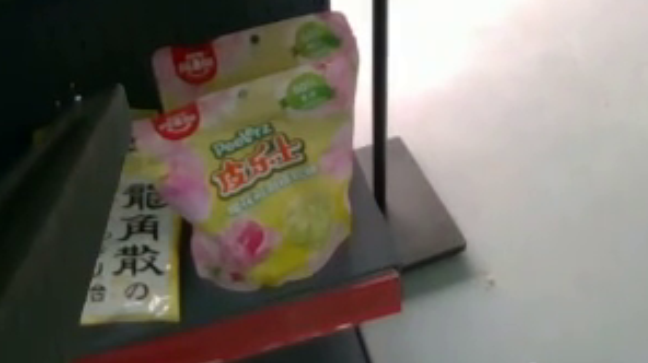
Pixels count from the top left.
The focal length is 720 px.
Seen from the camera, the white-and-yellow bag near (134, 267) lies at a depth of 67 cm.
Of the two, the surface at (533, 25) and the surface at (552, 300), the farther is the surface at (533, 25).
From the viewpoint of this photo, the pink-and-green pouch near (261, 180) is 60 cm away.
